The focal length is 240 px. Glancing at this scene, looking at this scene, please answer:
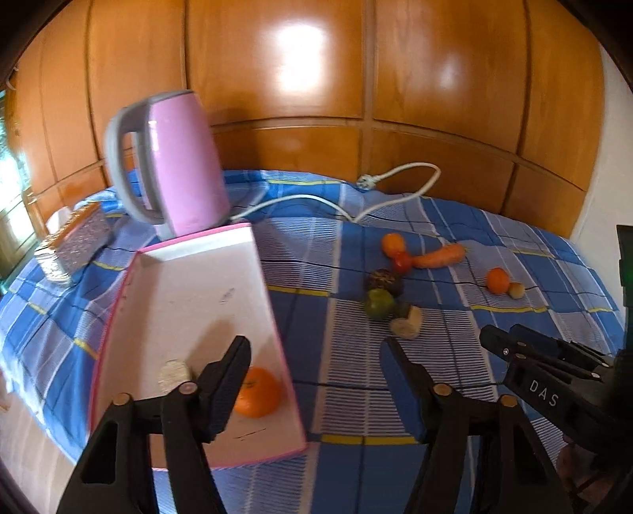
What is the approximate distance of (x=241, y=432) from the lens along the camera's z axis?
153mm

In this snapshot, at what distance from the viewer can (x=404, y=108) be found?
1.221 ft

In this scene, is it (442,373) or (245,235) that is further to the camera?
(245,235)

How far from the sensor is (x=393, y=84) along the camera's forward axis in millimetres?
342

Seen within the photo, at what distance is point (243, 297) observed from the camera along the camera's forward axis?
263mm

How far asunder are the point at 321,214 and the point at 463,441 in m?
0.38

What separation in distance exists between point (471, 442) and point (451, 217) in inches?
16.02

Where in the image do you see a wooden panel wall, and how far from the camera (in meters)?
(317,79), 0.355 meters

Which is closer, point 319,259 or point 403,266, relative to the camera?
point 403,266

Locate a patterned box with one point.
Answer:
(79, 237)

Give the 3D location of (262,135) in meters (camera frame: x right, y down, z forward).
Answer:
(-0.108, -0.292, 0.441)

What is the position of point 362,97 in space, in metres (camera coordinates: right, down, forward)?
(0.094, -0.346, 0.374)

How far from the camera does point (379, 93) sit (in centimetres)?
36.1

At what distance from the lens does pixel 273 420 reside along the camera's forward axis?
6.39 inches

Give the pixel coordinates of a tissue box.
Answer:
(50, 265)

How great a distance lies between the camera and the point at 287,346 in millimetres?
218

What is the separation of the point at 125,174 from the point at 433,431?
1.180ft

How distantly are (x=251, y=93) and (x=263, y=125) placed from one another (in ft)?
0.26

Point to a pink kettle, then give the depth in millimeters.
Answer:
[173, 162], 269 millimeters

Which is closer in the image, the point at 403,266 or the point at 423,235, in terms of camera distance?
the point at 403,266

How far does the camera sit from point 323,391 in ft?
0.61
